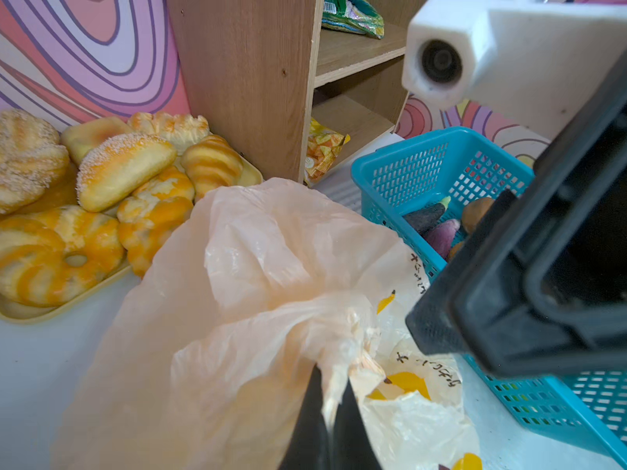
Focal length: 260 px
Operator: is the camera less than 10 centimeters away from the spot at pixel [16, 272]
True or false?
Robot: false
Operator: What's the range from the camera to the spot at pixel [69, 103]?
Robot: Its depth is about 36.6 centimeters.
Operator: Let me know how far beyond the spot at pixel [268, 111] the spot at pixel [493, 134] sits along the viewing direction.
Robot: Estimated 16.0 centimeters.
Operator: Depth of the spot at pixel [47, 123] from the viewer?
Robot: It's 30.8 centimeters away.
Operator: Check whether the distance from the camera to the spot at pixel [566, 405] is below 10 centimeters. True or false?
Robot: false
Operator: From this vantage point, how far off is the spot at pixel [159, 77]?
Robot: 42.5 centimeters, roughly.
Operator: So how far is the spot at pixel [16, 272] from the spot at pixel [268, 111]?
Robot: I'd say 29.3 centimeters.
